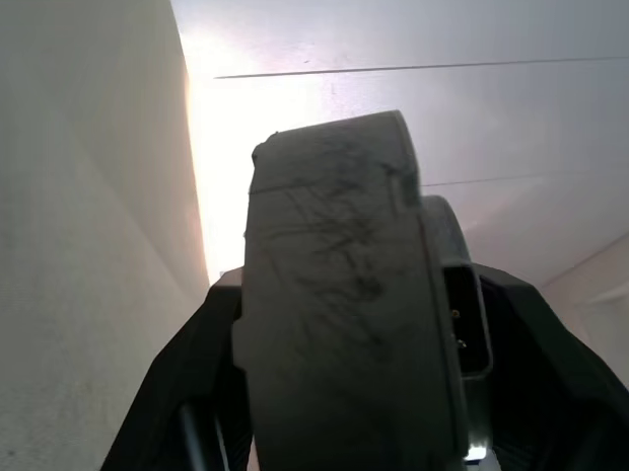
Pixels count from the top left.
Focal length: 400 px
lens-to-spot at pixel (x=355, y=151) distance - 8 cm
depth reading for the spot at pixel (x=341, y=219) - 7 cm
camera-to-spot at pixel (x=558, y=328) distance - 7 cm
distance from the spot at pixel (x=220, y=362) to the spot at pixel (x=392, y=327) - 3 cm
distance between the spot at pixel (x=219, y=360) and the spot at pixel (x=341, y=219) - 3 cm
